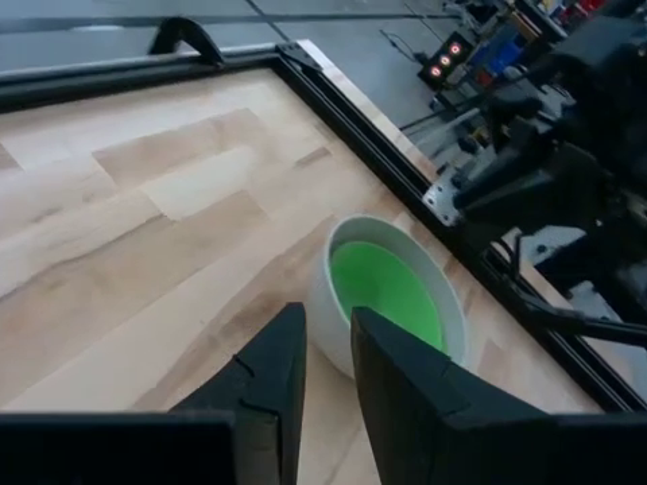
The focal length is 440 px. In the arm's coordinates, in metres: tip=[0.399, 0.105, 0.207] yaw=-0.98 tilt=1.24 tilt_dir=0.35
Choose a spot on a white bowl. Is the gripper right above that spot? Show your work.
White bowl: pixel (361, 228)
Going straight down, the gripper lands: below the picture
Gap right in the picture: about 0.135 m
Gap up in the picture: about 0.223 m
Picture right, in the arm's axes = (cos(yaw), sin(yaw)) = (cos(-0.98), sin(-0.98)) = (0.557, -0.830)
Picture up, in the arm's axes = (-sin(yaw), cos(yaw)) = (0.830, 0.557)
Move = gap right * picture right + gap up * picture up = 0.135 * (0.557, -0.830) + 0.223 * (0.830, 0.557) = (0.260, 0.012) m
Goal = tip + move = (0.399, 0.105) + (0.260, 0.012) = (0.659, 0.117) m
Length of the move = sqrt(0.260^2 + 0.012^2) = 0.260 m
Lined up (within 0.02 m)? 0.260 >= 0.02, so no
